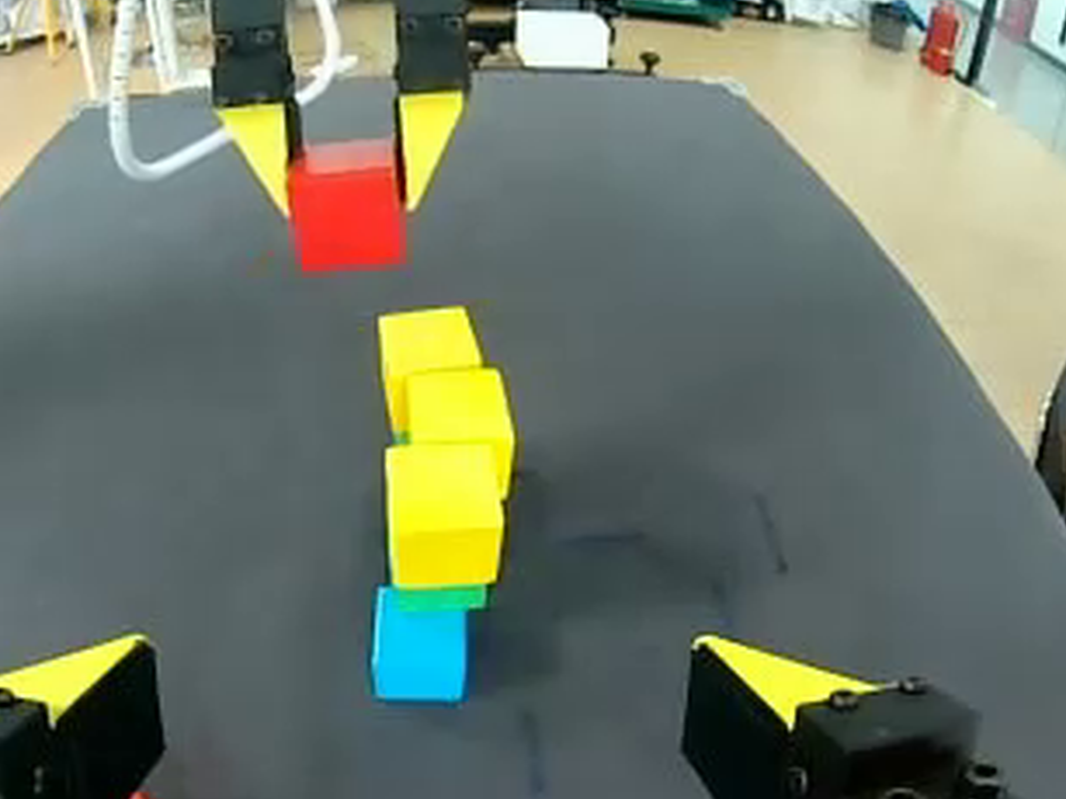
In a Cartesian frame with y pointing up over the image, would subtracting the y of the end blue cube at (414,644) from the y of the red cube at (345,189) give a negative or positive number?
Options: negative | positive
positive
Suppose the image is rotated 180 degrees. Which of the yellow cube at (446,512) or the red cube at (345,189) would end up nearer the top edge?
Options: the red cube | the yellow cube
the yellow cube
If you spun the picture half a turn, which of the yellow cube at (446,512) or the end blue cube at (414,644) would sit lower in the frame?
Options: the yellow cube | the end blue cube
the yellow cube
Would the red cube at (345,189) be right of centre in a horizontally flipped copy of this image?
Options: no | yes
yes
